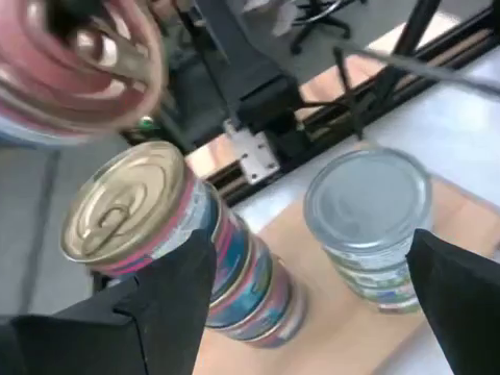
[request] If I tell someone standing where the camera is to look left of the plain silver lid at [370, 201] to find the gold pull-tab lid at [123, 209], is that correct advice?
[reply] yes
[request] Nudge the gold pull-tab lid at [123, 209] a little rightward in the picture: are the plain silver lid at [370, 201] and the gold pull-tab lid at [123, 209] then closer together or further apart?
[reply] closer together
